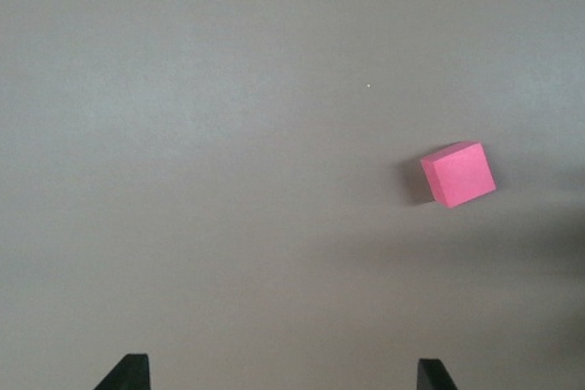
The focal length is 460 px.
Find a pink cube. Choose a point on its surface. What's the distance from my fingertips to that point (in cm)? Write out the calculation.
Where the fingertips would meet: pixel (284, 383), depth ~ 16.4 cm
Pink cube: pixel (458, 174), depth ~ 53.0 cm
Ahead = object depth - fingertip depth = 53.0 - 16.4 = 36.6 cm
Right of the fingertips ~ 18.1 cm
Down from the fingertips ~ -10.6 cm
Distance = sqrt(ahead**2 + right**2 + down**2) = sqrt(36.6**2 + 18.1**2 + (-10.6)**2) = 42.2 cm
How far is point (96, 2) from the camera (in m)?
0.554
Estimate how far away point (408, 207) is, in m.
0.598
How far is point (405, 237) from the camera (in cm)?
60.5
